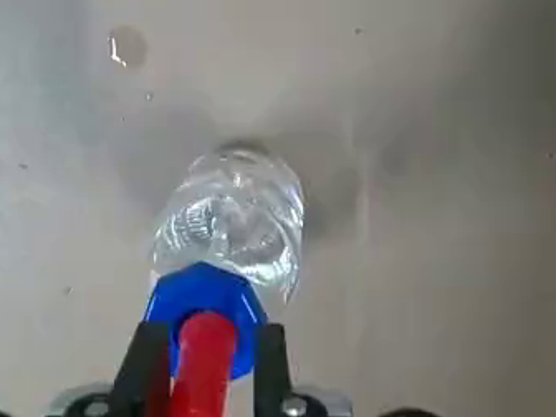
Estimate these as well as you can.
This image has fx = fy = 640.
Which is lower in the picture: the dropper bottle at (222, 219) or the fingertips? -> The fingertips
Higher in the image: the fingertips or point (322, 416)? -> The fingertips
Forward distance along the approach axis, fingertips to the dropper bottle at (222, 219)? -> 6.1 cm
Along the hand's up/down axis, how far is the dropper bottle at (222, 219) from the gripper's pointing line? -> Up 1.8 cm
